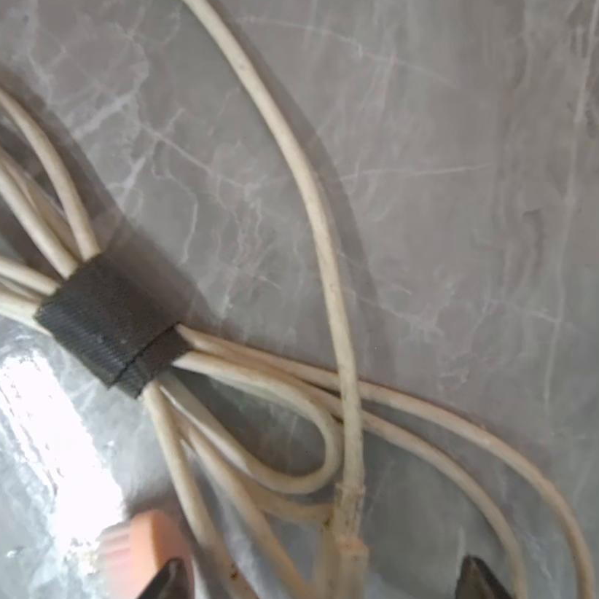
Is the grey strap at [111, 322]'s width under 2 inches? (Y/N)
Y
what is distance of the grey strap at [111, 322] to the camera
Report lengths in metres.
0.101
